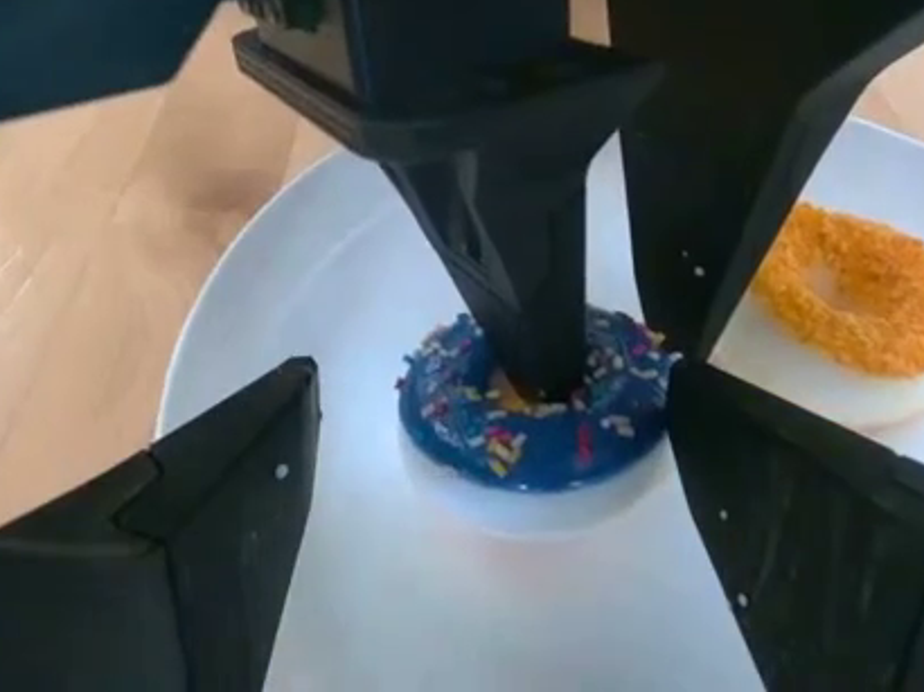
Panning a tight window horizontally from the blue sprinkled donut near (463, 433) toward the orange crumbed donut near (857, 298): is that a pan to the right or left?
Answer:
right
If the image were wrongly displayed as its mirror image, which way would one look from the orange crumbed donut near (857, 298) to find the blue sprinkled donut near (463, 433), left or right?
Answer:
right
